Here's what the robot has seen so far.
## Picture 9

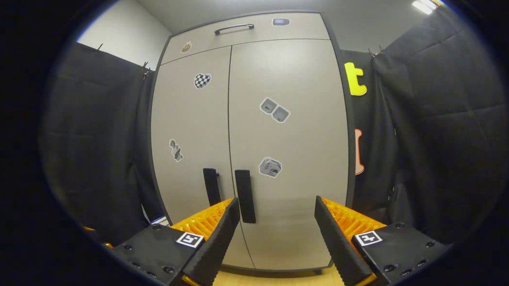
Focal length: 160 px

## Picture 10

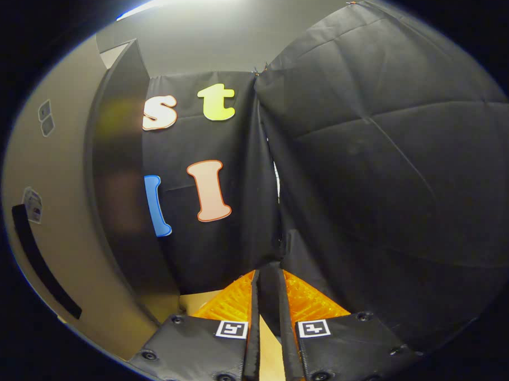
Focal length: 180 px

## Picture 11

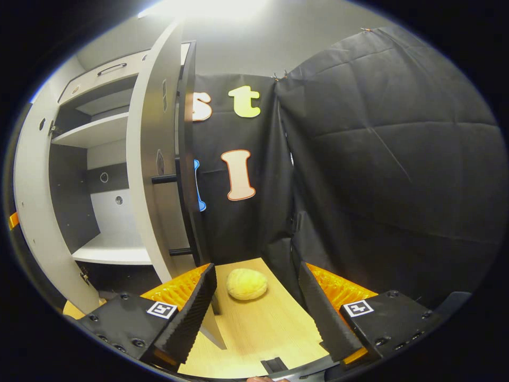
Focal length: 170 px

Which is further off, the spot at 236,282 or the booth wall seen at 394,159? The spot at 236,282, it's more distant.
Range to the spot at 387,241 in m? Depth: 0.463 m.
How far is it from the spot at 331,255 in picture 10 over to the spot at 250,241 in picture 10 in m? I'd say 0.444 m.
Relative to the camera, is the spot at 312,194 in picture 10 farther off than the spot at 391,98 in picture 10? yes
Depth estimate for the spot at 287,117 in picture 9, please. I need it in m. That's 0.306 m.
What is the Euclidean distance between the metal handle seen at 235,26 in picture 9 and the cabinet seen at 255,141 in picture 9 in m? Roughly 0.378 m.
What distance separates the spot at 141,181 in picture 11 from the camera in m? Its depth is about 0.128 m.
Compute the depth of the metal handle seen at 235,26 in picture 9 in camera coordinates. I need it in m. Around 0.326 m.
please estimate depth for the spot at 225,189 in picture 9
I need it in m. Roughly 0.342 m.
